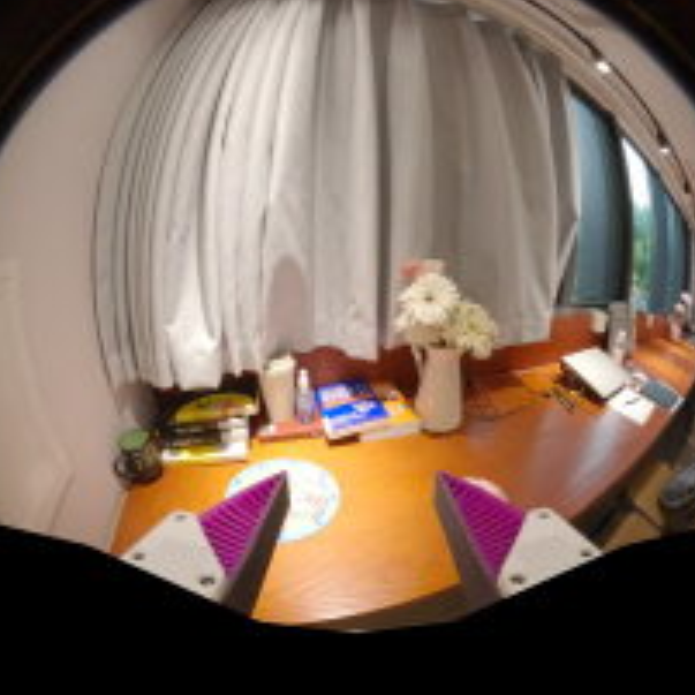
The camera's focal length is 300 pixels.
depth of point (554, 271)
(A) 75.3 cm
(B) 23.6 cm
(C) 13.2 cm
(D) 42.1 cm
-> A
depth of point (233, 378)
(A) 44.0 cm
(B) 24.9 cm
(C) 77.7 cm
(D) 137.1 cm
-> C
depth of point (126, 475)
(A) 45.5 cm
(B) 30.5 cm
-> A
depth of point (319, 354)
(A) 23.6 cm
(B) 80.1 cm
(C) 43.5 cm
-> B
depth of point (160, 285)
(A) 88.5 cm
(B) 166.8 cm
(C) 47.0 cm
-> C
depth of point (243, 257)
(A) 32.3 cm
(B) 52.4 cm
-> B
